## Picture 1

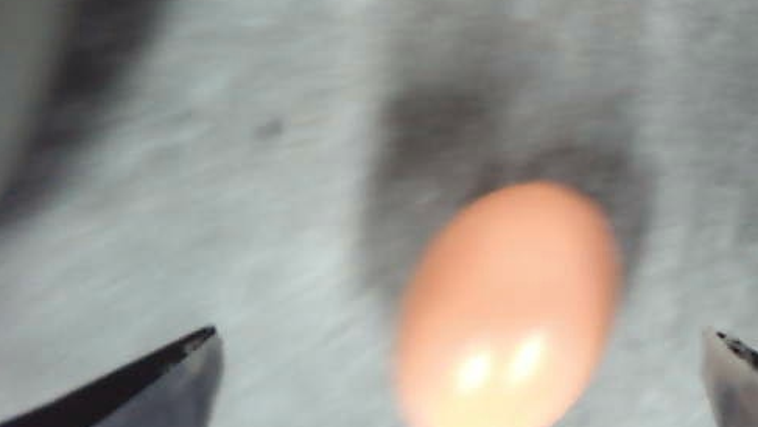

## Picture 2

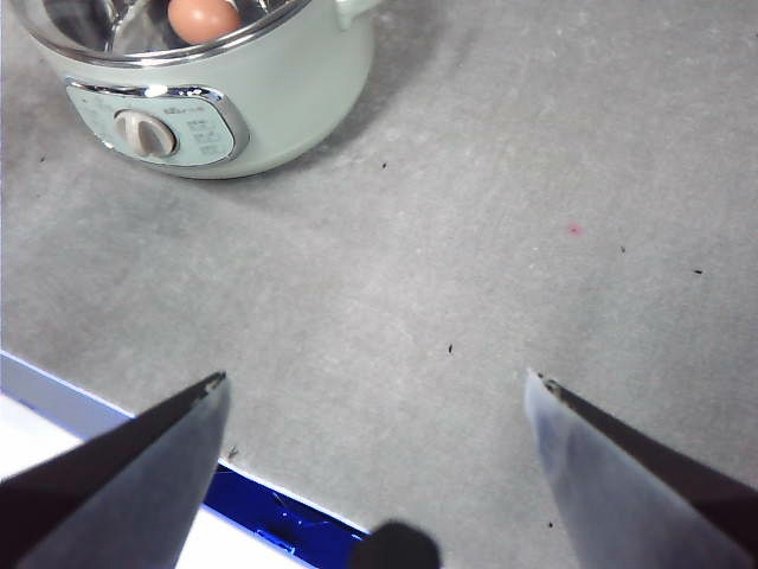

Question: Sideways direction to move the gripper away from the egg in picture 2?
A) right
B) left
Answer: A

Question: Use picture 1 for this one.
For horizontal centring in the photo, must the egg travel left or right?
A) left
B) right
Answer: A

